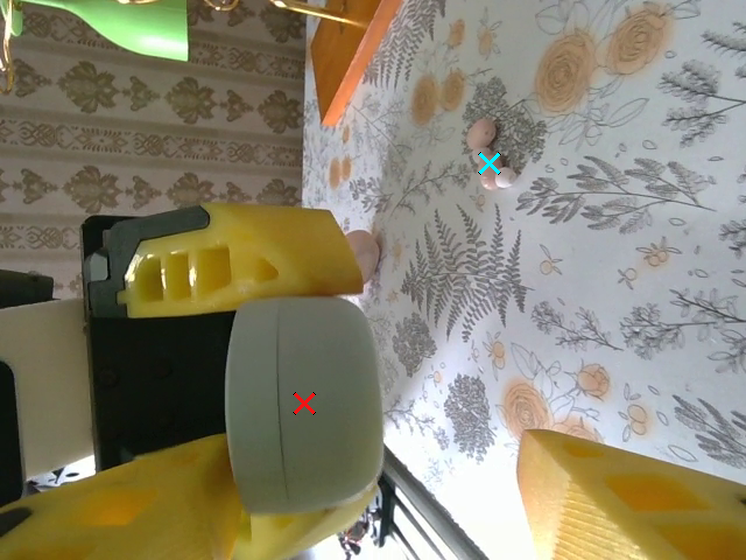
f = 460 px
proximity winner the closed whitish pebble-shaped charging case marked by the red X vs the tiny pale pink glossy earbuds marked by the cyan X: The closed whitish pebble-shaped charging case
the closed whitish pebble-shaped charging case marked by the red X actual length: 4 cm
